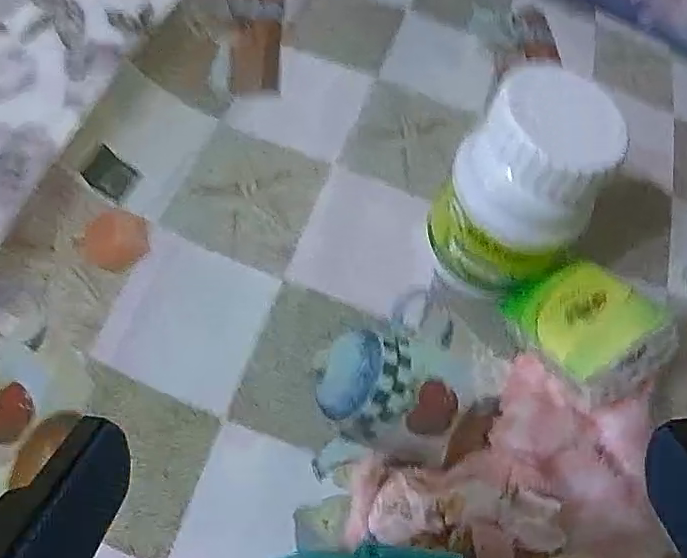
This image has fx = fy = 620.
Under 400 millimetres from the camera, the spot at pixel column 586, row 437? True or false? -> true
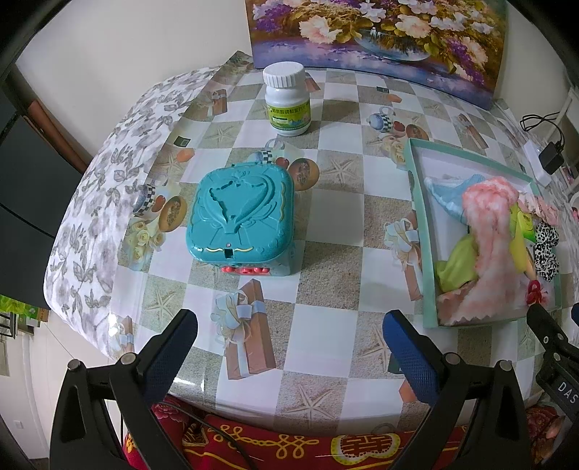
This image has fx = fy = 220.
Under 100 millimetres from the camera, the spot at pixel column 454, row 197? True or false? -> false
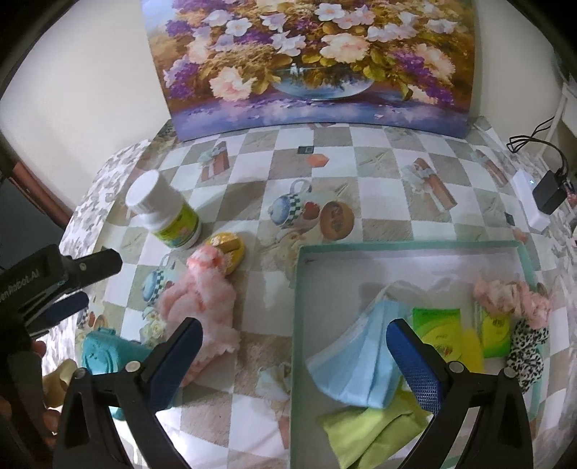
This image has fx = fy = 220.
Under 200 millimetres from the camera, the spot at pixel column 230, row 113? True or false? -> false
